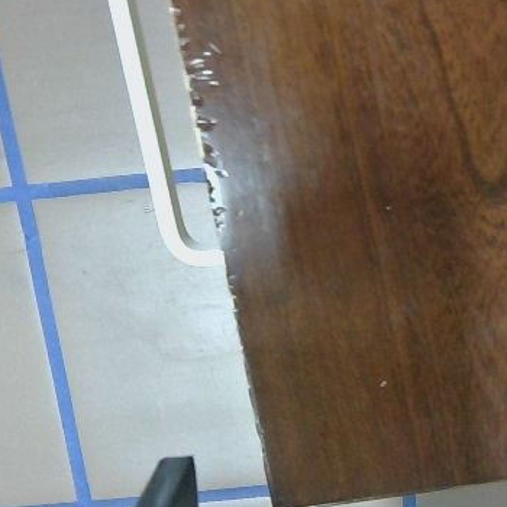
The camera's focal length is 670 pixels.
The TCP reaches the white handle after a tool-frame translation of ten centimetres to the left, eleven centimetres up and fourteen centimetres forward.
